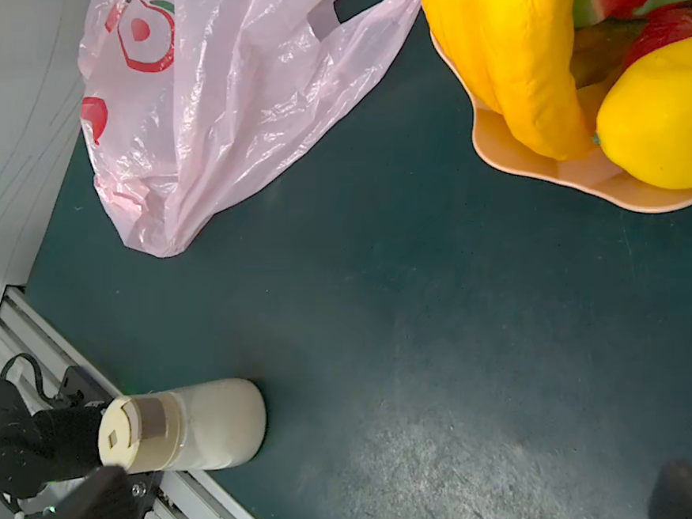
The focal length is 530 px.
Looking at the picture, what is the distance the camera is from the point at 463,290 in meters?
0.377

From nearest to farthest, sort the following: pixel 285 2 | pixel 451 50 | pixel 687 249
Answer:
1. pixel 451 50
2. pixel 687 249
3. pixel 285 2

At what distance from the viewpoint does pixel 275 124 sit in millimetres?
498

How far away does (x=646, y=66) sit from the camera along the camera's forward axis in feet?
0.730

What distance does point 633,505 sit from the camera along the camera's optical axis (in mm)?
299

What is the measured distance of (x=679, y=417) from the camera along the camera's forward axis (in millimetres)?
290

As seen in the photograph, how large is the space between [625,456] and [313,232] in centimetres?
27.9

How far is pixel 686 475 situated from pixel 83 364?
2.201 feet

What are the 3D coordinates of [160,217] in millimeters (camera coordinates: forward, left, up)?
(560, 186, 44)

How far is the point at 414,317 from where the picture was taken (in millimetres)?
398

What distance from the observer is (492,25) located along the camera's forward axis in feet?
0.659

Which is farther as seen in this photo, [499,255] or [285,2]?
[285,2]

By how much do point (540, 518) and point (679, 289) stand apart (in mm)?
151

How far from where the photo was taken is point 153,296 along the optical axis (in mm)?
598

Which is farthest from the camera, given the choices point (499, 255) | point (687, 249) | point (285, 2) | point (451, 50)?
point (285, 2)

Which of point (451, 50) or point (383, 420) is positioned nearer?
point (451, 50)

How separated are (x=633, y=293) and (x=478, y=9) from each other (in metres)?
0.193

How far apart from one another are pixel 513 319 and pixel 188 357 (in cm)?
32.9

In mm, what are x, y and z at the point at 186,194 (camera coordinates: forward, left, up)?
(531, 153, 63)

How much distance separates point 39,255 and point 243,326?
427 millimetres

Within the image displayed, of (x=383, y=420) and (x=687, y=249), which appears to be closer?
(x=687, y=249)

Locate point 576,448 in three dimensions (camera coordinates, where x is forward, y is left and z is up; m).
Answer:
(0.321, -0.138, -0.103)

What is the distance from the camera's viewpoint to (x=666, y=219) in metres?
0.303
